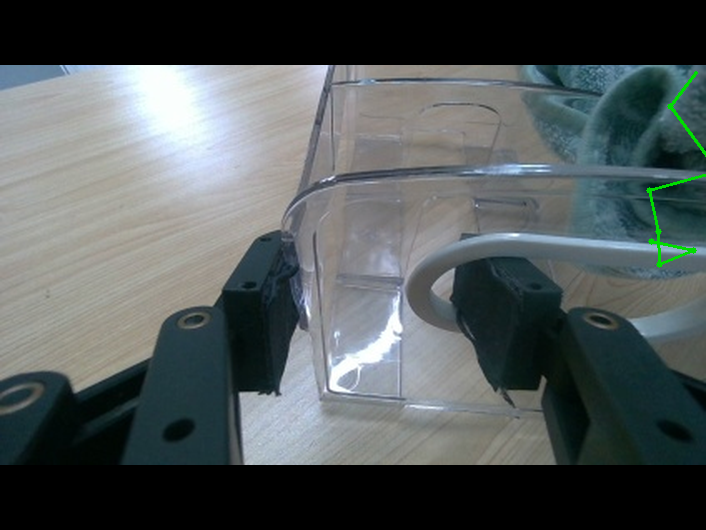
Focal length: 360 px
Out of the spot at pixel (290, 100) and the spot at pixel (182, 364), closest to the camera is the spot at pixel (182, 364).
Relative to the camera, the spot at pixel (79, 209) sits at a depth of twenty-six centimetres.
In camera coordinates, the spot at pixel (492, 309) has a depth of nine centimetres.
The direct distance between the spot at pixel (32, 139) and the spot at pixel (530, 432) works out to forty-four centimetres.
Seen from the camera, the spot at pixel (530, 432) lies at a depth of eighteen centimetres.
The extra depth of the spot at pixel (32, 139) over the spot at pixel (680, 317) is twenty-one centimetres.
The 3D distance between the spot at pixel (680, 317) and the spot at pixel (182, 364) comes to thirteen centimetres.
